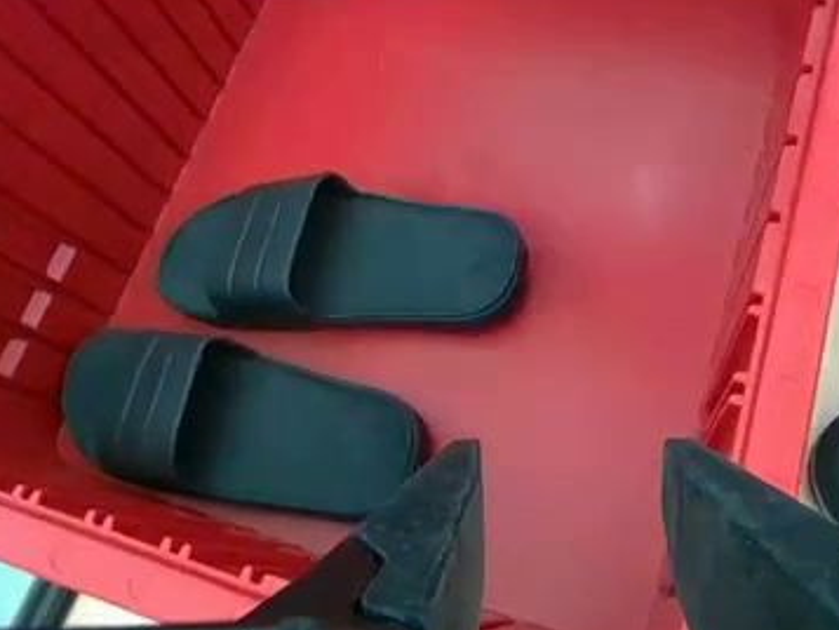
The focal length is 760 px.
- After an up-down flip of the picture, where would the matte black slide located at (306, 252) sit relative to the strap located at (139, 445): left or right?
- right
- Coming at the strap located at (139, 445) from the side opposite the matte black slide located at (306, 252): is that the left or right in the camera image?
- left
